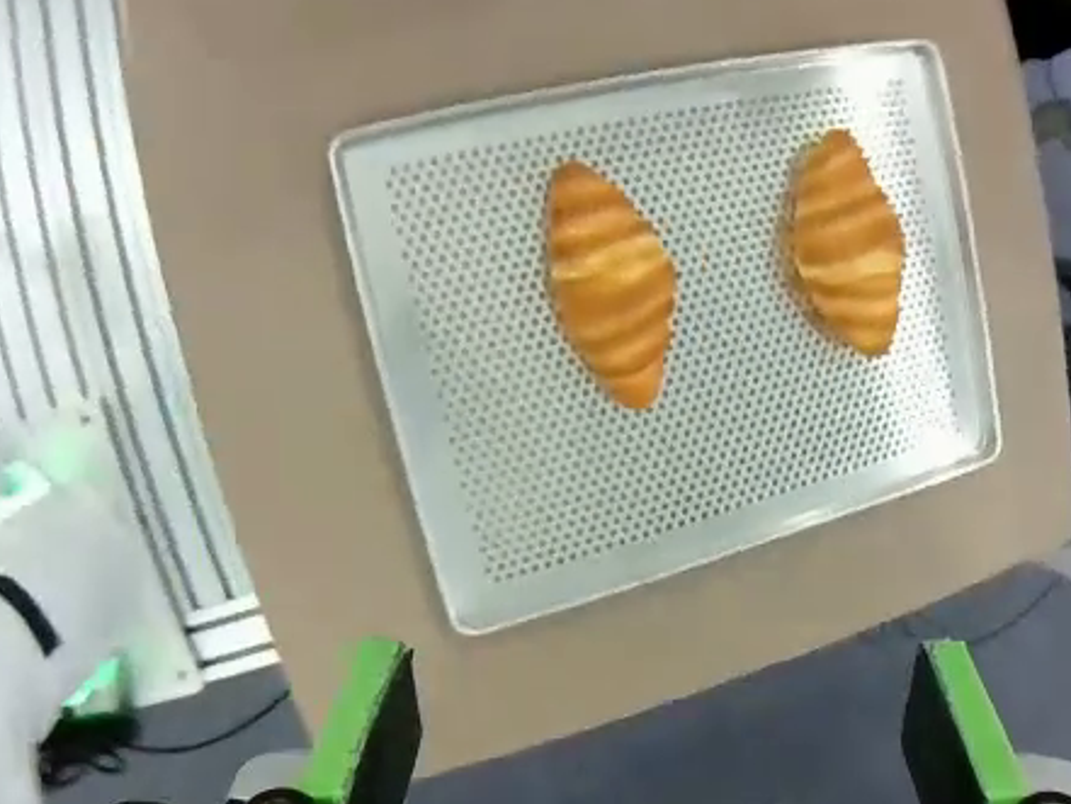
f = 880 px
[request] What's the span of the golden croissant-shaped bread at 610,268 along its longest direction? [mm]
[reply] 123 mm
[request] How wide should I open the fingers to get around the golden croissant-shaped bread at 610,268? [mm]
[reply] 72 mm
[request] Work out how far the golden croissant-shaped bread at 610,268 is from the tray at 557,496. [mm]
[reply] 147 mm
